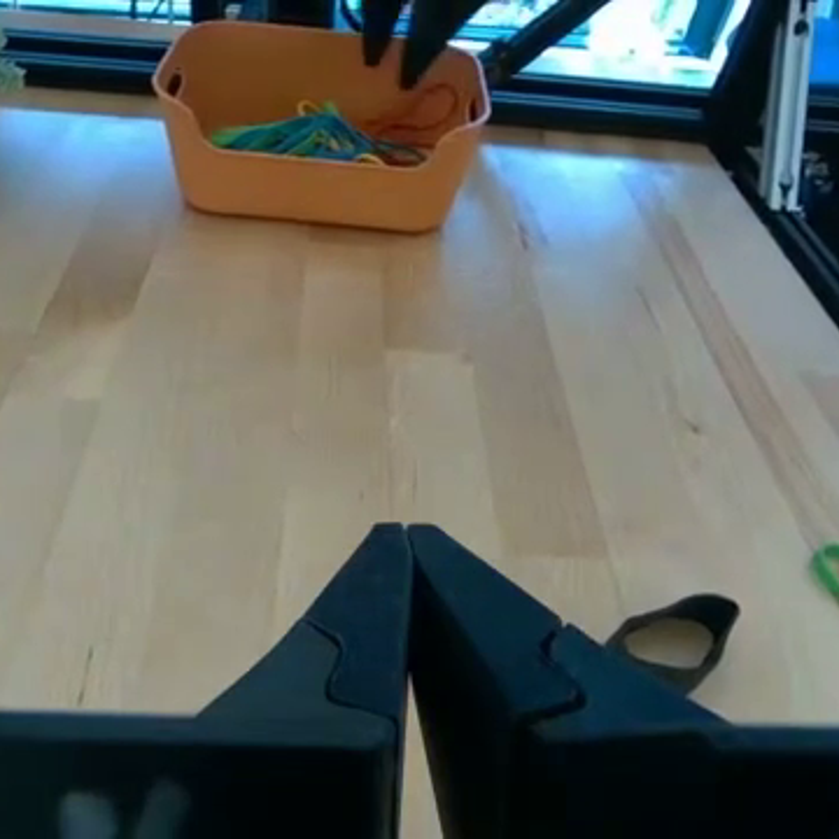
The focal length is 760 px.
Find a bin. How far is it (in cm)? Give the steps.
Position in the image: (311, 161)
Edges: (161, 111), (478, 142)
Apparent size = sqrt((478 - 161)**2 + (142 - 111)**2) = 319 px
True size ~ 18.9 cm
Depth = focal length * true size / apparent size = 760 * 18.9 / 319 = 45.0 cm
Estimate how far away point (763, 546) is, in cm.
33.3
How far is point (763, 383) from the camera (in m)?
0.413
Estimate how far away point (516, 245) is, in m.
0.495
